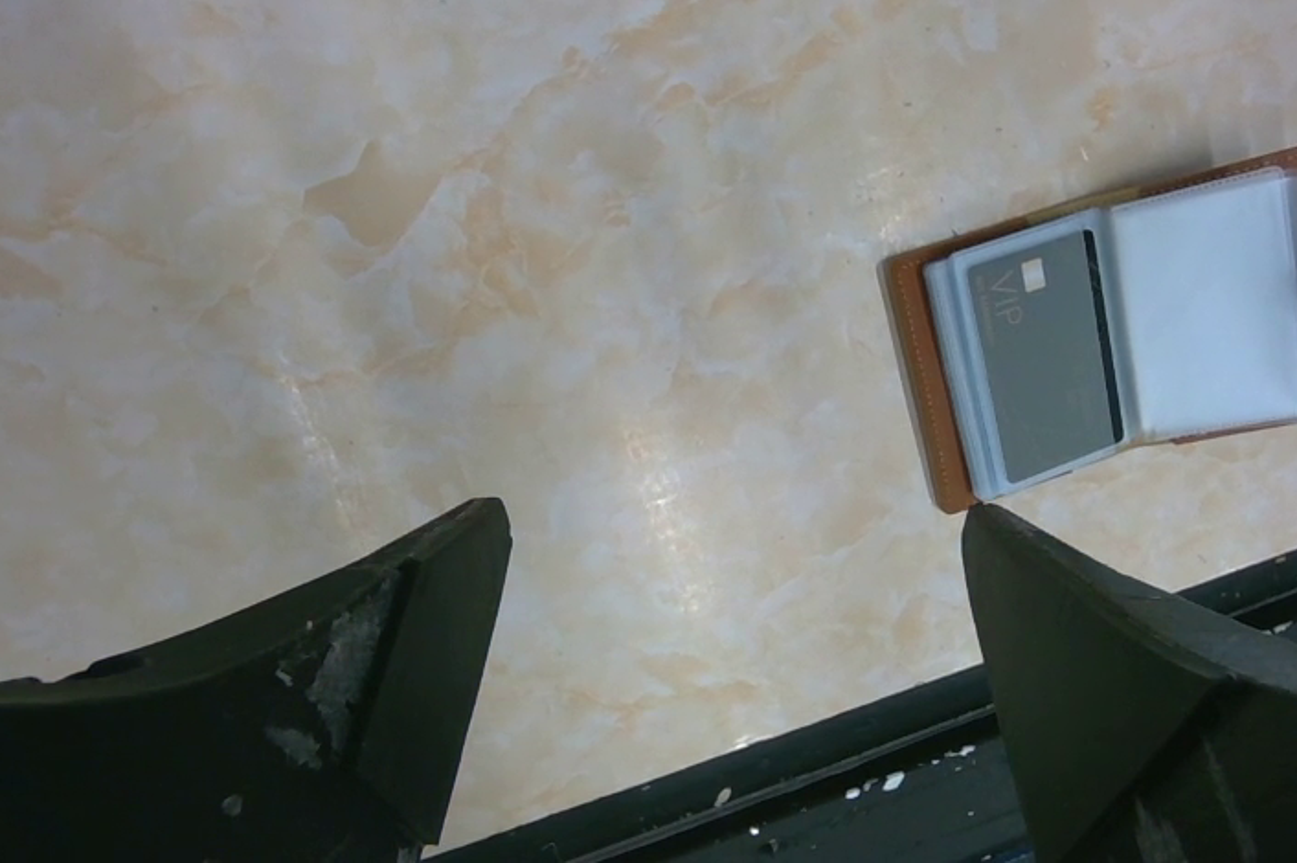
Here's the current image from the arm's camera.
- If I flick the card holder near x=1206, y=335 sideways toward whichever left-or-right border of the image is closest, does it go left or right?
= right
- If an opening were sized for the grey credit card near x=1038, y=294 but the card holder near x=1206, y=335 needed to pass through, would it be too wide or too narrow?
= too narrow
